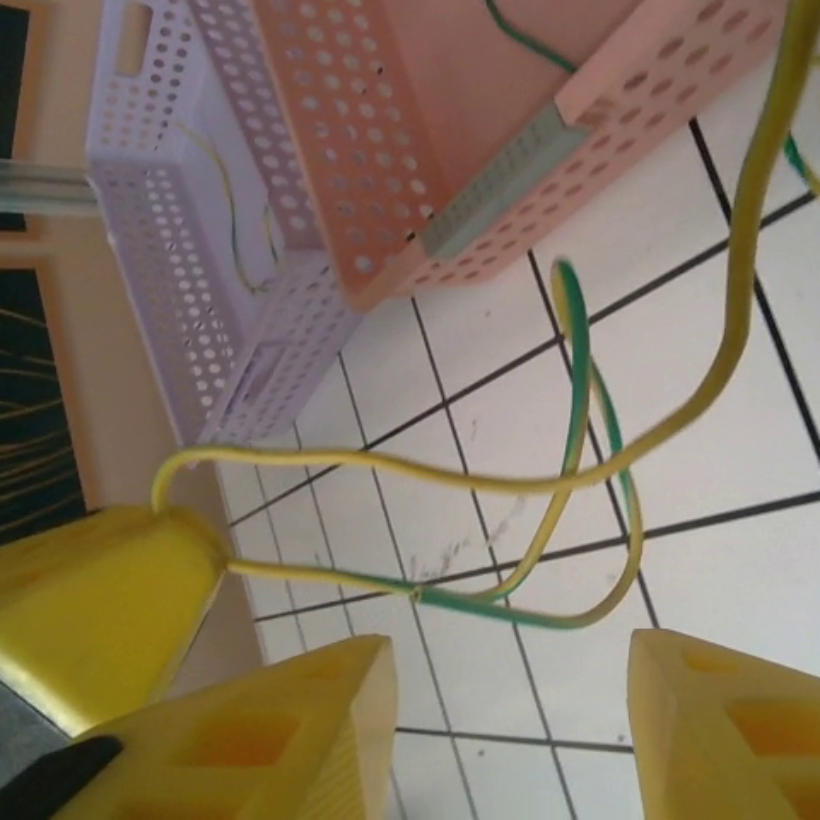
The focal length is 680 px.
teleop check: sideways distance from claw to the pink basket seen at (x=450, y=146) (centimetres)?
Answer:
Left 2.8 centimetres
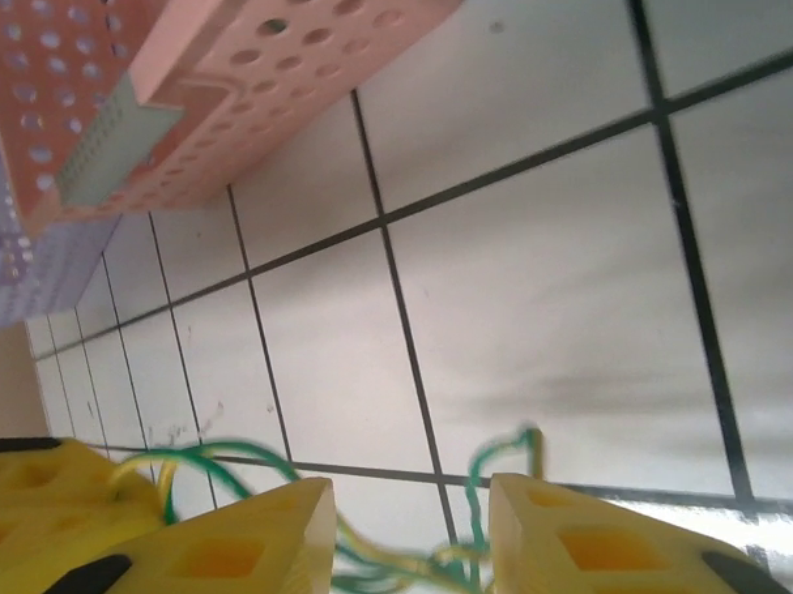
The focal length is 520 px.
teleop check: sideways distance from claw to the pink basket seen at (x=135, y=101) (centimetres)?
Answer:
Left 7.2 centimetres
